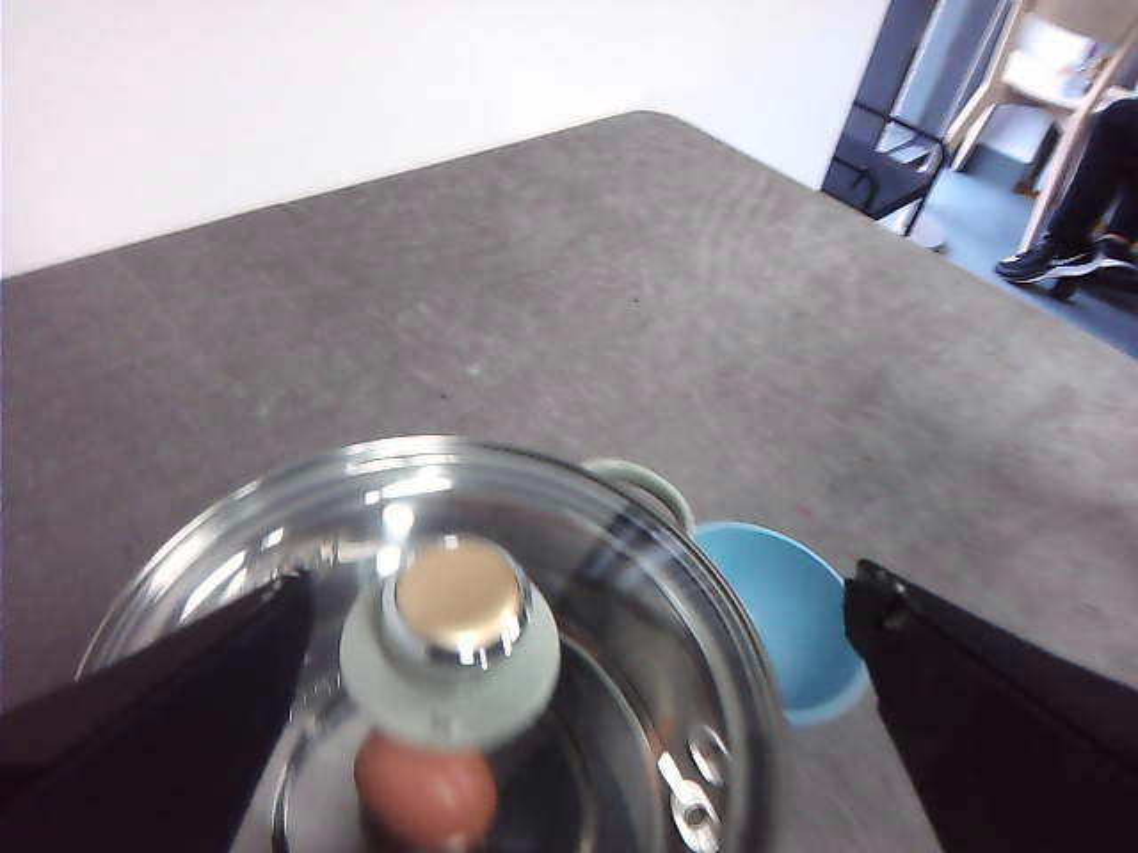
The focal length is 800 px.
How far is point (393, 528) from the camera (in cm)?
35.6
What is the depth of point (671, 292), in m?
0.742
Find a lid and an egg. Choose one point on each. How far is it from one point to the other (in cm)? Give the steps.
Lid: pixel (459, 551), depth: about 26.2 cm
Egg: pixel (432, 798), depth: about 31.1 cm
Gap in the image plane: about 10.3 cm
Depth gap = 31.1 - 26.2 = 4.9 cm
Straight-line distance = sqrt(gap in the image plane^2 + depth gap^2) = sqrt(10.3^2 + 4.9^2) = 11.4 cm
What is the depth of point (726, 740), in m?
0.306
